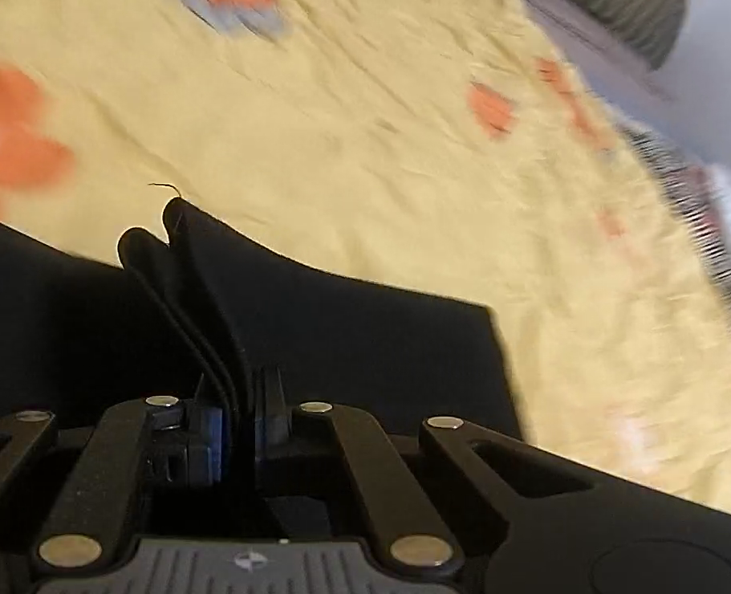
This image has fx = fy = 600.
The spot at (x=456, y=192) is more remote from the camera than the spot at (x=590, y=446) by 0.058 m.
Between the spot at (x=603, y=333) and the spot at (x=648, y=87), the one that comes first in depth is the spot at (x=603, y=333).
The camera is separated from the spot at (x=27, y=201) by 0.184 m.
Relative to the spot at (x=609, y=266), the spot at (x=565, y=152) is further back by 0.098 m.
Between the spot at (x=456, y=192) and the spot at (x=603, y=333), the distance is 0.140 m.
